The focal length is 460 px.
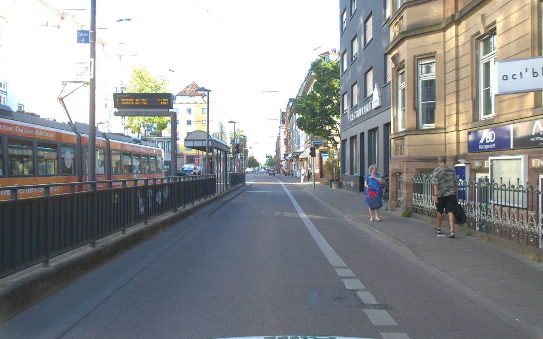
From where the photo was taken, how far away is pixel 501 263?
7.47 meters

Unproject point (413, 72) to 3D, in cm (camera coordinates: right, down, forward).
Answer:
(434, -284, 1442)

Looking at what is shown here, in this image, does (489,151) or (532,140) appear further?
(489,151)

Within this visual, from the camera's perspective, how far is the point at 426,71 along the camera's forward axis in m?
16.8

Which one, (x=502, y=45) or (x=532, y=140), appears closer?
(x=532, y=140)

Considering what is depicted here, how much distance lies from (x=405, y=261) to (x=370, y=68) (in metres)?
18.2

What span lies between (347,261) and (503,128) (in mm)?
5510

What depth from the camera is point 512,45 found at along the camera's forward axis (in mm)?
10322

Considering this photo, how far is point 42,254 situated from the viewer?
16.9 ft

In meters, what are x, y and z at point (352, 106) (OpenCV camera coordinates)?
(4.76, -3.57, 28.26)

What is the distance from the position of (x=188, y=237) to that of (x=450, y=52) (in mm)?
9111

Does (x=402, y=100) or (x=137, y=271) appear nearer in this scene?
(x=137, y=271)

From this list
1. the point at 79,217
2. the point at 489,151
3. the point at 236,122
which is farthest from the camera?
the point at 236,122

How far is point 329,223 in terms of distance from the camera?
44.7ft

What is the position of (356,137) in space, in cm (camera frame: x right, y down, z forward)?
(517, -180, 2948)

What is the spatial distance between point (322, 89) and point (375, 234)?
32673mm

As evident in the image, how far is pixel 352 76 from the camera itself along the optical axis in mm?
28808

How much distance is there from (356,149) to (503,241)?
20808 millimetres

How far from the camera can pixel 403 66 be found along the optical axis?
1541 cm

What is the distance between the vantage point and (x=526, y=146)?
9862 millimetres

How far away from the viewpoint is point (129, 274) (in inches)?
263

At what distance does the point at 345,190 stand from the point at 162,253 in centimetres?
2076

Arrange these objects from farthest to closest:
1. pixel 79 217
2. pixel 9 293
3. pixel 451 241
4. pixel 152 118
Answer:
pixel 152 118
pixel 451 241
pixel 79 217
pixel 9 293
